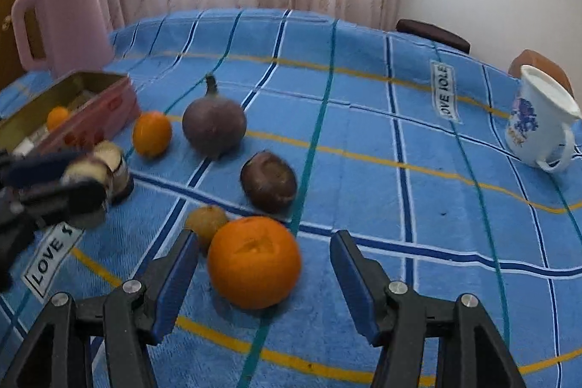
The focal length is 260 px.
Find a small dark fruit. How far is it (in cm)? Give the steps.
Location: (268, 179)
Edge pixels: (251, 157), (287, 207)
Size in the image = √((287 - 251)² + (207 - 157)²) = 62 px
Actual size ≈ 3.9 cm
Depth = focal length × actual size / size in the image = 260 × 3.9 / 62 = 16.4 cm
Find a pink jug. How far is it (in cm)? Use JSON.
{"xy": [66, 4], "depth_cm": 29.2}
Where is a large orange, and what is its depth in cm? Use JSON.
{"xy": [254, 257], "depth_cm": 11.0}
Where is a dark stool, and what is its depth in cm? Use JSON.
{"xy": [427, 31], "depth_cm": 142.2}
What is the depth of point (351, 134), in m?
0.224
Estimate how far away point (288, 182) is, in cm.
16.4
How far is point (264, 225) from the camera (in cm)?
12.3
